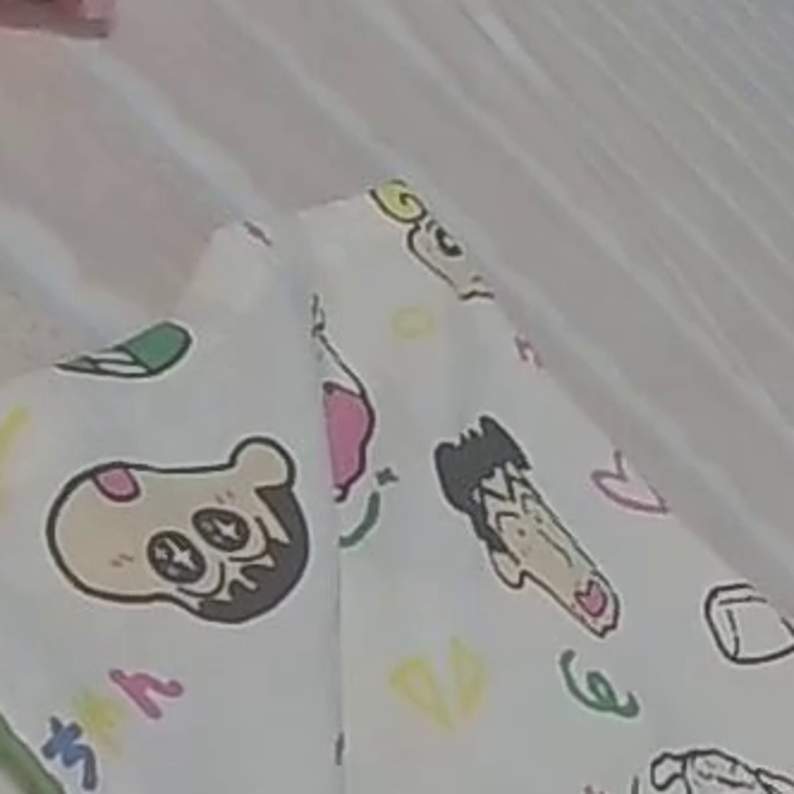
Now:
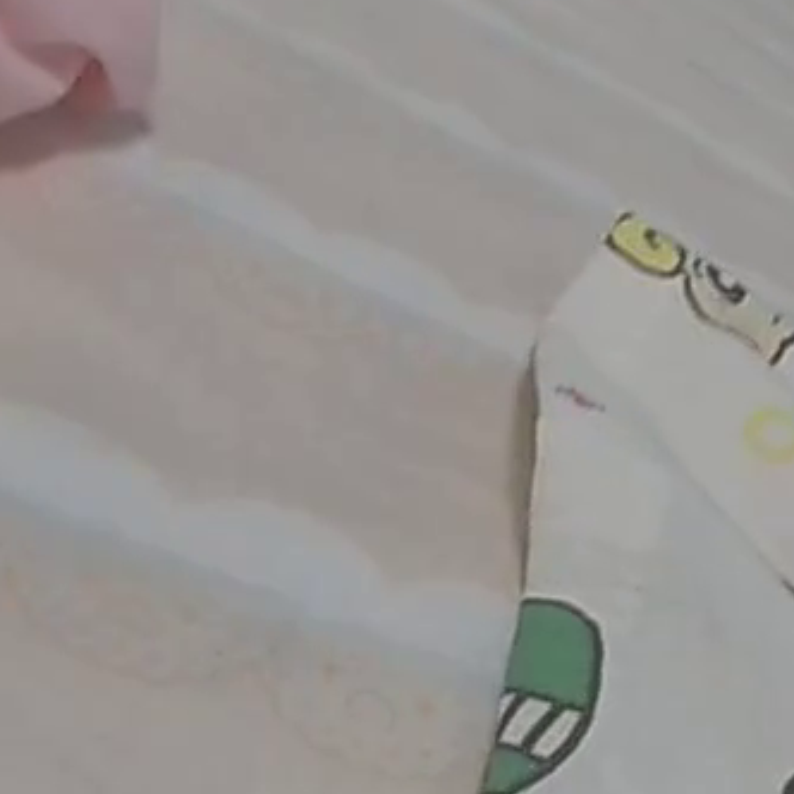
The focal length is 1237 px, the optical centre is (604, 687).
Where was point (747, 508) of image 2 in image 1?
[346, 341]
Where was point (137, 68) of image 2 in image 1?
out of view
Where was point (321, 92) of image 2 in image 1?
[244, 57]
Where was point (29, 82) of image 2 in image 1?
out of view
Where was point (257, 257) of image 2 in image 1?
[123, 116]
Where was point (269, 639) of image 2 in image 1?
out of view
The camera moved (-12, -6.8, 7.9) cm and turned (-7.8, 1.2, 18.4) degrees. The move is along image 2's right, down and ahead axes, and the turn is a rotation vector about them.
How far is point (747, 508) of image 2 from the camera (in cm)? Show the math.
Match in image 1: (346, 341)
Lens distortion: too large to triangulate
Depth by eye ≈ 19.7 cm
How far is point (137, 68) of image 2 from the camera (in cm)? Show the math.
Match in image 1: out of view, so can't triangulate
Depth by eye ≈ 18.0 cm
